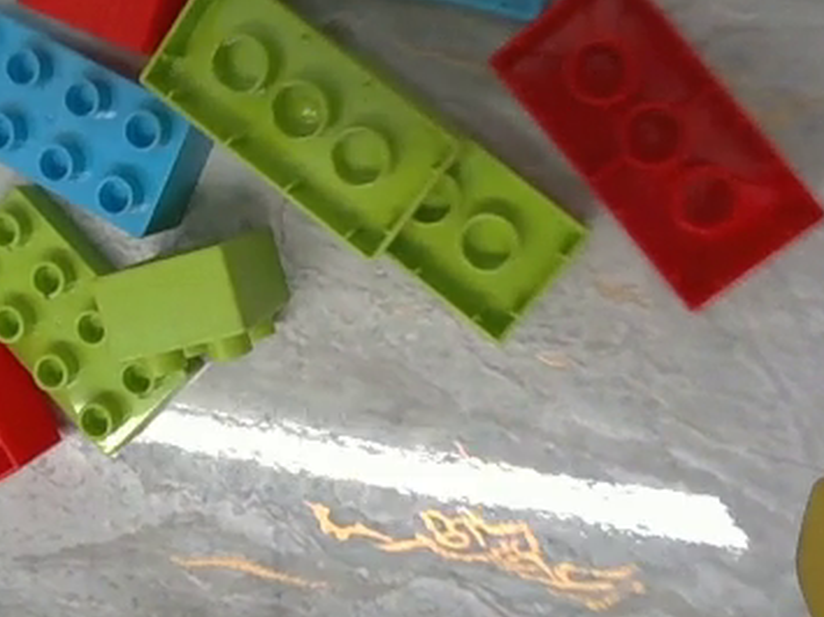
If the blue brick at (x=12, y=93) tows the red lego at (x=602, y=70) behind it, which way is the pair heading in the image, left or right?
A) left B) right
A)
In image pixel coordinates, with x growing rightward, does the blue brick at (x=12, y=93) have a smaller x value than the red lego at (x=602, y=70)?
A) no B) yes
B)
